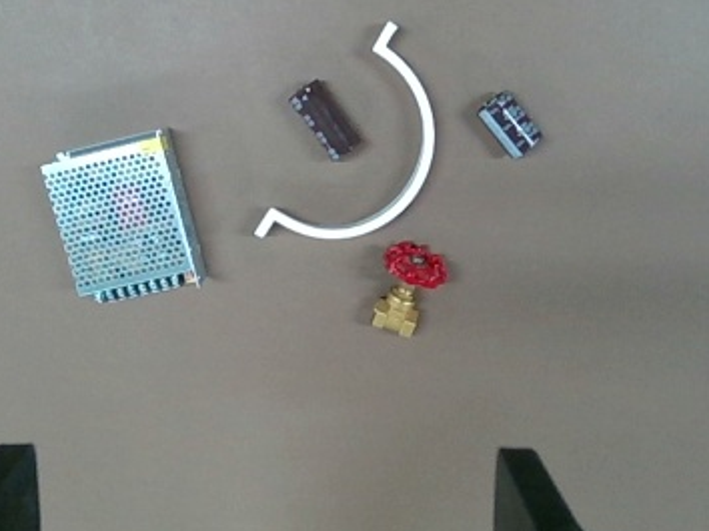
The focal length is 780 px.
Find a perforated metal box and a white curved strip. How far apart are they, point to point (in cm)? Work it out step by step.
Perforated metal box: at (119, 199), depth: about 61.4 cm
White curved strip: at (275, 217), depth: about 62.2 cm
Difference across the image: about 12.4 cm
Depth difference = 62.2 - 61.4 = 0.8 cm
Distance = sqrt(difference across the image^2 + depth difference^2) = sqrt(12.4^2 + 0.8^2) = 12.4 cm
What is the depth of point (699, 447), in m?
0.66
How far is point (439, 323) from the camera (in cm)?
65.3
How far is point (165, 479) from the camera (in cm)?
68.8
